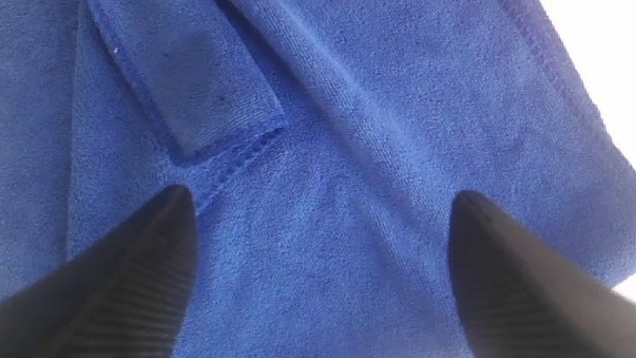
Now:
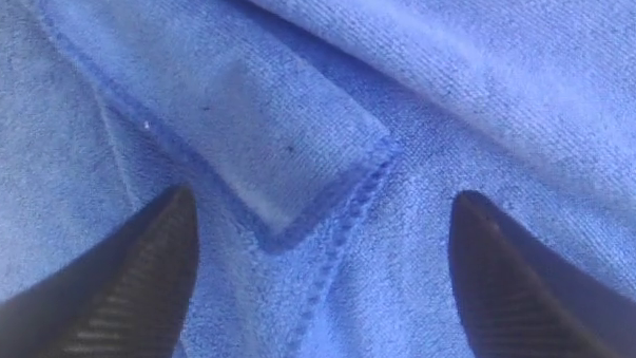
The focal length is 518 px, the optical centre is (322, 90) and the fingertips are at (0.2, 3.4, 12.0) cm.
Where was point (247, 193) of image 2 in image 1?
[176, 120]
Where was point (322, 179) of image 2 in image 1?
[236, 124]
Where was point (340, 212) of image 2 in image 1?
[231, 158]
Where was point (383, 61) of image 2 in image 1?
[299, 66]
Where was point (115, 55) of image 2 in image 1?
out of view
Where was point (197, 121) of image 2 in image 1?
[155, 62]
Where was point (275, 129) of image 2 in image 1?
[216, 83]
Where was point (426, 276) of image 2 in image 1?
[271, 221]
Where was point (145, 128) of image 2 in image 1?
[113, 52]
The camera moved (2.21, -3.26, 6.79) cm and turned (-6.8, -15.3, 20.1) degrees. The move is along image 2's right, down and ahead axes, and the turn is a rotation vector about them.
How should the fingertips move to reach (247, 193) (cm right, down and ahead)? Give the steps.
Same point in image 1: (176, 120)
Lens distortion: small
Corrected for the turn = (176, 120) rotated by (6.8, 15.3, -20.1) degrees = (323, 82)
Shift in y = 82 − 193 = -111 px
Pixels from centre = 82 − 90 = -8 px
Depth = (focal length × move down − pixels from centre × move ahead) ÷ shift = (518 × (-3.26) − (-8) × 6.79) ÷ (-111) = (-1688.68 − (-54.32)) ÷ (-111) = -1634.36 ÷ (-111) = 14.7 cm
Right of the camera = (x − centre x) × depth ÷ focal length = (247 − 322) × 14.7 ÷ 518 = -2.1 cm
Down from the camera = (y − centre y) × depth ÷ focal length = (193 − 90) × 14.7 ÷ 518 = 2.9 cm
From the fingertips = (right, down, depth) − fingertips = (-2.1, 2.9, 14.7) − (0.2, 3.4, 12.0) = (-2.3, -0.5, 2.7) cm
Would closing now pinch that exact spot? no
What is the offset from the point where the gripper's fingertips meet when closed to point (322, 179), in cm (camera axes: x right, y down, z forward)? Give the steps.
Same point in image 1: (236, 124)
Lens distortion: small
Corrected for the turn = (236, 124) rotated by (6.8, 15.3, -20.1) degrees = (379, 66)
Shift in y = 66 − 179 = -113 px
Pixels from centre = 66 − 90 = -24 px
Depth = (focal length × move down − pixels from centre × move ahead) ÷ shift = (518 × (-3.26) − (-24) × 6.79) ÷ (-113) = (-1688.68 − (-162.96)) ÷ (-113) = -1525.72 ÷ (-113) = 13.5 cm
Right of the camera = (x − centre x) × depth ÷ focal length = (322 − 322) × 13.5 ÷ 518 = 0.0 cm
Down from the camera = (y − centre y) × depth ÷ focal length = (179 − 90) × 13.5 ÷ 518 = 2.3 cm
From the fingertips = (right, down, depth) − fingertips = (0.0, 2.3, 13.5) − (0.2, 3.4, 12.0) = (-0.2, -1.1, 1.5) cm
Would closing now pinch that exact spot? no
